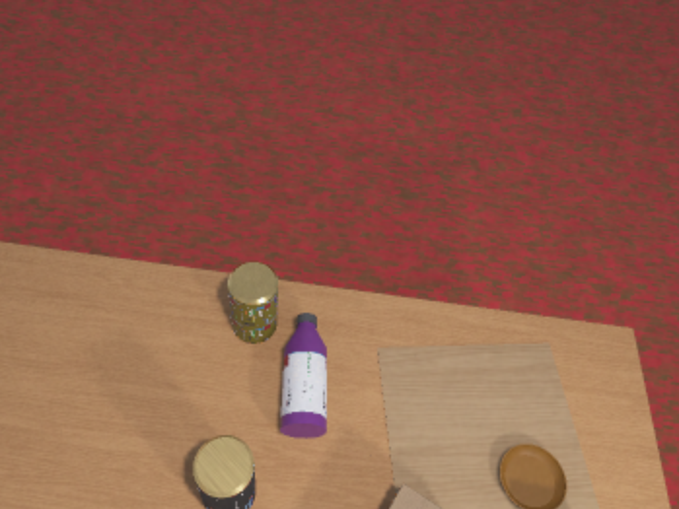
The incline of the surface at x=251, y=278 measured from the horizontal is 0°.
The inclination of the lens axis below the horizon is 56°.
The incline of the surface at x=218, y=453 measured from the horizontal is 0°.
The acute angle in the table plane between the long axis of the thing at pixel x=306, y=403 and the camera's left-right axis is 90°.
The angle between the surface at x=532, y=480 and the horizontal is 0°.
